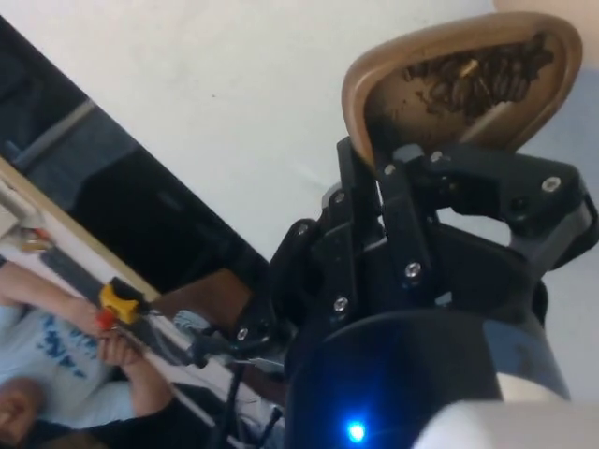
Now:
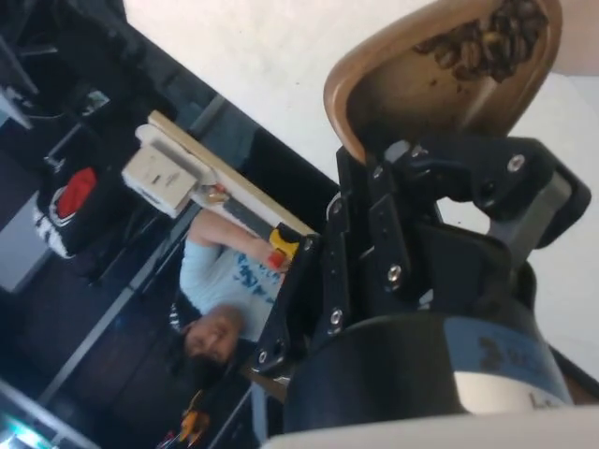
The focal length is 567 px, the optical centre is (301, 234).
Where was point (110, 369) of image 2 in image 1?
out of view
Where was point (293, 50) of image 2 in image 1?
[220, 56]
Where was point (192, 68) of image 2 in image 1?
[68, 73]
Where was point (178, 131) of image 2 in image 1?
[2, 162]
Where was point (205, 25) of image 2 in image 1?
[108, 19]
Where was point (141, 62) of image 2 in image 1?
out of view
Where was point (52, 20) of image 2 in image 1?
out of view
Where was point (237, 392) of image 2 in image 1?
out of view
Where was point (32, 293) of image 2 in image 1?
out of view
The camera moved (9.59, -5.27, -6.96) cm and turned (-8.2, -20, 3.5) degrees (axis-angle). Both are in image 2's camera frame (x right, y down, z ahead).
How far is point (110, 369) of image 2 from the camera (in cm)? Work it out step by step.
Same point in image 1: out of view, so can't triangulate
Depth by eye ≈ 429.1 cm
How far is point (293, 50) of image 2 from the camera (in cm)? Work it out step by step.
Same point in image 1: (220, 56)
Lens distortion: small
Corrected for the turn = (220, 56) rotated by (8.2, 20, -3.5) degrees = (407, -41)
Parallax in x = 407 − 293 = 114 px
Pixels from centre = 407 − 301 = 106 px
Depth = (focal length × move right − pixels from centre × move ahead) / parallax = (567 × 9.59 − 106 × (-6.96)) / 114 = (5437.53 − (-737.76)) / 114 = 6175.29 / 114 = 54.2 cm
